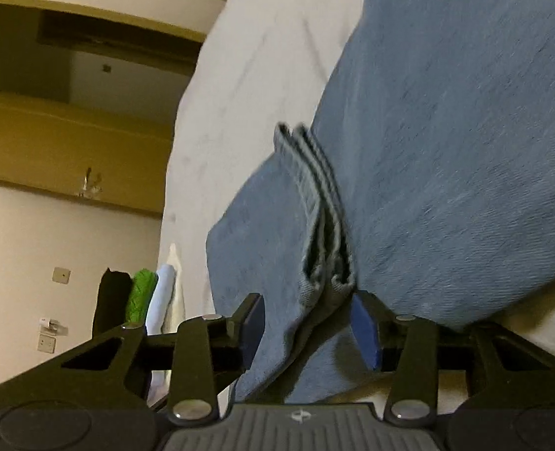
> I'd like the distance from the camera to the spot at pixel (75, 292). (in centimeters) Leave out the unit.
167.0
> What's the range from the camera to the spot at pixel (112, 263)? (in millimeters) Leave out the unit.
1850
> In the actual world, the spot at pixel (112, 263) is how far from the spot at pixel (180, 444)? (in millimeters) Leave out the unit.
2009
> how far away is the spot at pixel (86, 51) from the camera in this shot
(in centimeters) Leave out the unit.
280.0
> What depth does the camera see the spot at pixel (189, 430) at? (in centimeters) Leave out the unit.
5.4
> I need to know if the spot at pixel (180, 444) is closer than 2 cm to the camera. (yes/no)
No
